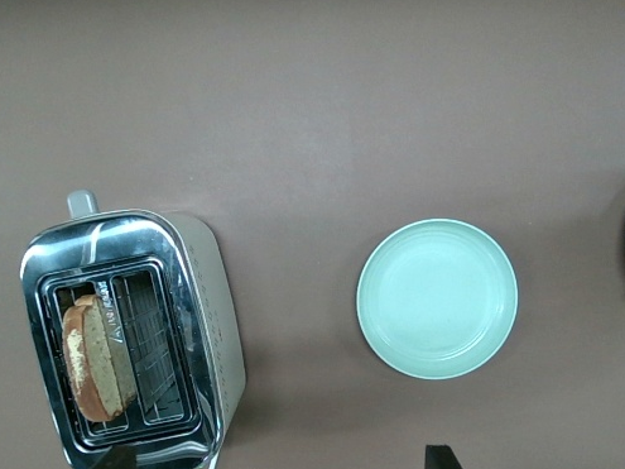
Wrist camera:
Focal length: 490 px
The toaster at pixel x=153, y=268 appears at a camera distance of 430 millimeters.
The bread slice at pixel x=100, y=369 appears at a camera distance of 405 millimeters.
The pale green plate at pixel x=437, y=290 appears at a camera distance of 612 millimeters.
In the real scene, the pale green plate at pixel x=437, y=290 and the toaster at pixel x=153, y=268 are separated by 348 millimeters, point to point.
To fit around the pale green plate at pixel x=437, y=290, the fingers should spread 198 millimeters.
